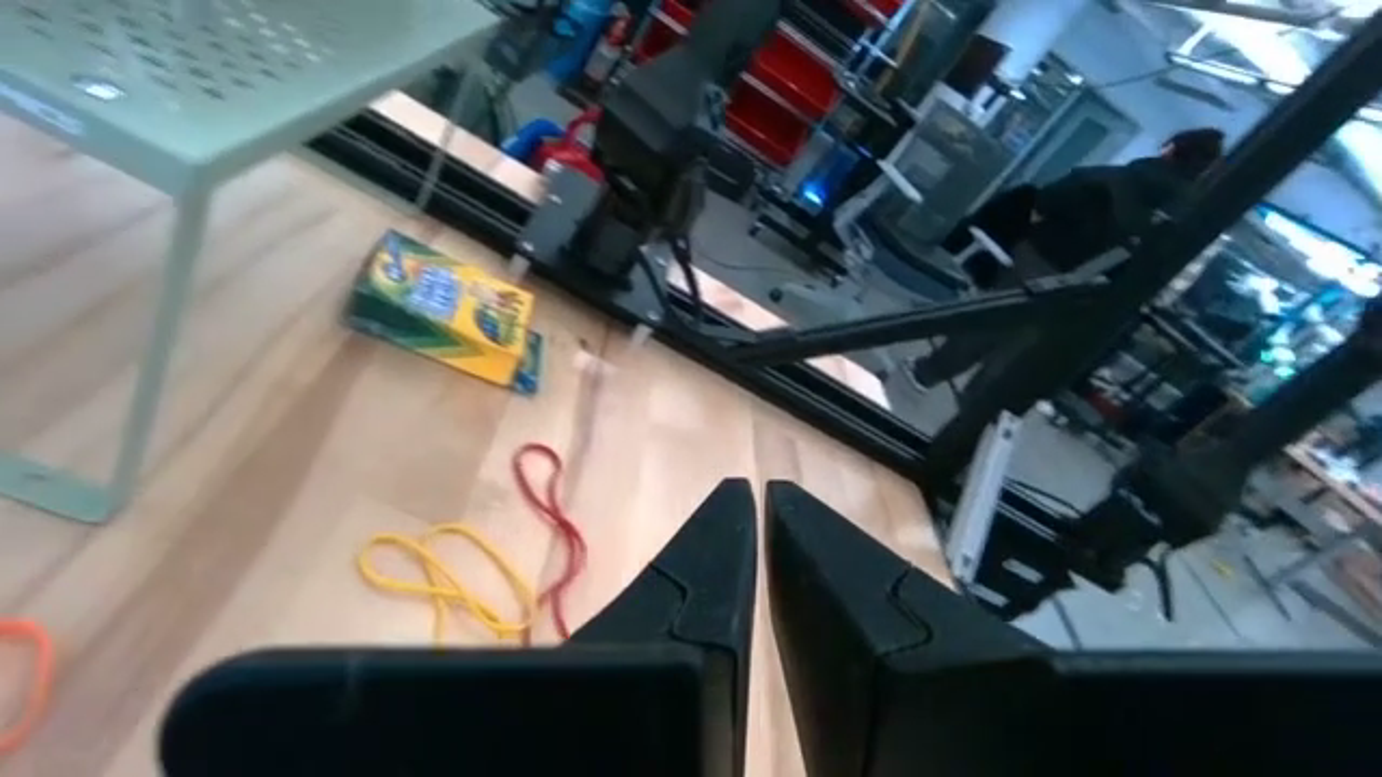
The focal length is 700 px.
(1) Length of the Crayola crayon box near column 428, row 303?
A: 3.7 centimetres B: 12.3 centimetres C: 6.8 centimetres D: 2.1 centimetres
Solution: B
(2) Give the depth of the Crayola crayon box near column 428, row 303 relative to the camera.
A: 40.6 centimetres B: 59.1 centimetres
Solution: A
